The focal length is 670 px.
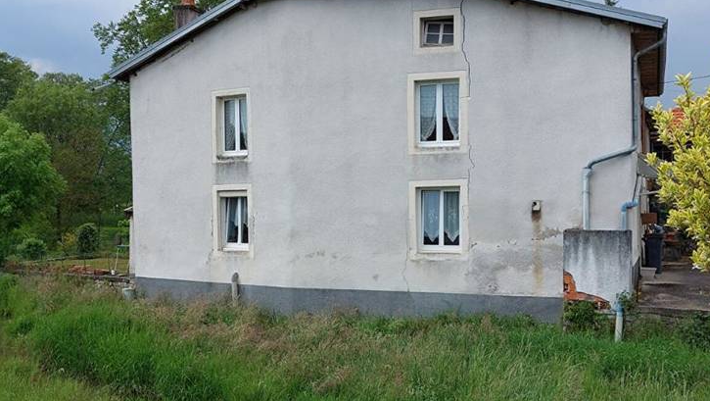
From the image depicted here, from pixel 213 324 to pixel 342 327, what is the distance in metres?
2.75

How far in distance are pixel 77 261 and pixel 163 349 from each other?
19185 millimetres

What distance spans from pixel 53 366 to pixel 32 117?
32.7 metres

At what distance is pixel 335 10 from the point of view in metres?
14.5

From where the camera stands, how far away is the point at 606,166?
1210 cm

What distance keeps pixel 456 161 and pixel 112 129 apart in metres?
38.6

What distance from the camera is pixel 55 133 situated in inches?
1639

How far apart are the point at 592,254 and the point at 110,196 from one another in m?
37.1

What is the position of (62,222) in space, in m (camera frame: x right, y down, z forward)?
(-17.17, 1.29, 40.02)

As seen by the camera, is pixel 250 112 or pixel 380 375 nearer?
pixel 380 375

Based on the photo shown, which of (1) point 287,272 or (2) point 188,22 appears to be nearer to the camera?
(1) point 287,272

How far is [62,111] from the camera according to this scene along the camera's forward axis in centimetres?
4161

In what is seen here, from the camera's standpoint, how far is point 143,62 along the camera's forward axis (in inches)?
680

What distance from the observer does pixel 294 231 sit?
1473 cm

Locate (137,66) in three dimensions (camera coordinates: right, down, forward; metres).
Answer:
(-5.54, -3.42, 17.43)

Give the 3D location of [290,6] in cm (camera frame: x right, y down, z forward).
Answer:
(-140, -424, 1483)

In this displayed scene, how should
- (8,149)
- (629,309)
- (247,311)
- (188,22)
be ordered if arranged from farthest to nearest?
(8,149), (188,22), (247,311), (629,309)

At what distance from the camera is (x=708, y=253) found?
2772 mm

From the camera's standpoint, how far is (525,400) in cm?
716

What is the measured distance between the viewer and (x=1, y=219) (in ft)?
72.4

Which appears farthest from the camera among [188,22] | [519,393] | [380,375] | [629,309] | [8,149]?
[8,149]

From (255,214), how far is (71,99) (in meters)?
31.2
